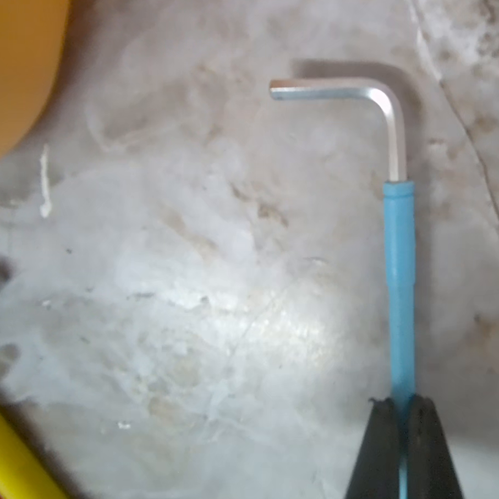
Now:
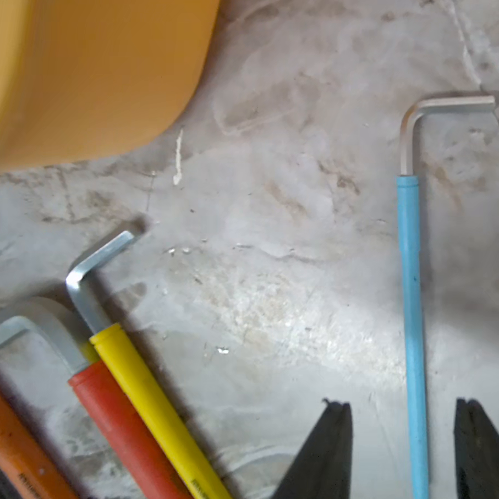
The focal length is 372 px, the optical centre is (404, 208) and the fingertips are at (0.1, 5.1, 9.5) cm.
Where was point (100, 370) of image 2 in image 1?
out of view
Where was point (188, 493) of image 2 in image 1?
out of view
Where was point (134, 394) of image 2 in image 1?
[7, 487]
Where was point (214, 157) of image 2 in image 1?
[92, 180]
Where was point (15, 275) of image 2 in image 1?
out of view
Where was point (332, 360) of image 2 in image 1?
[264, 433]
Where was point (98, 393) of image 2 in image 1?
out of view
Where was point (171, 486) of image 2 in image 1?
out of view
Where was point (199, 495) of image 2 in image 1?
out of view
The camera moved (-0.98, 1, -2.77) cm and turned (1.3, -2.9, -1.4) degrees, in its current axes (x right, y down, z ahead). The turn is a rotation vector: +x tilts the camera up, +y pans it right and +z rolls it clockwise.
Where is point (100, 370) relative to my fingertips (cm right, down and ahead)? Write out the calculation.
In image 1: out of view, so can't triangulate
Estimated depth ≈ 13.6 cm
Right of the camera ≈ -11.2 cm
Down from the camera ≈ 5.5 cm
Offset = (right, down, depth) - fingertips = (-11.2, 5.5, 13.6) - (0.1, 5.1, 9.5) = (-11.3, 0.4, 4.1) cm
Between the fingers? no
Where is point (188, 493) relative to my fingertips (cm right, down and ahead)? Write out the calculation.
In image 1: out of view, so can't triangulate
Estimated depth ≈ 14.2 cm
Right of the camera ≈ -8.3 cm
Down from the camera ≈ 10.2 cm
Offset = (right, down, depth) - fingertips = (-8.3, 10.2, 14.2) - (0.1, 5.1, 9.5) = (-8.4, 5.1, 4.7) cm
Between the fingers? no
